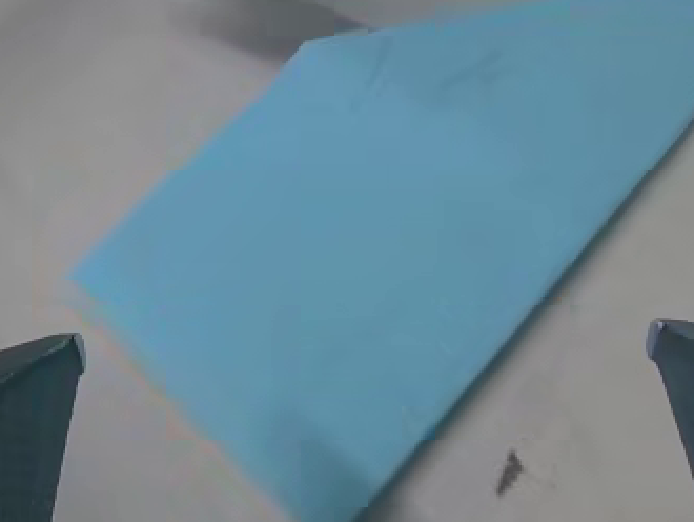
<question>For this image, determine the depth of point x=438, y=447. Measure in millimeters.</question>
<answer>Approx. 151 millimeters.</answer>
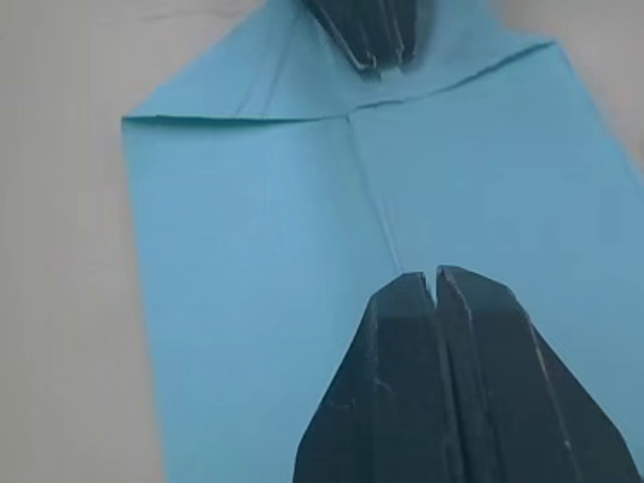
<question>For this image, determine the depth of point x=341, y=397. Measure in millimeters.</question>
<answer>Approx. 71 millimeters.</answer>
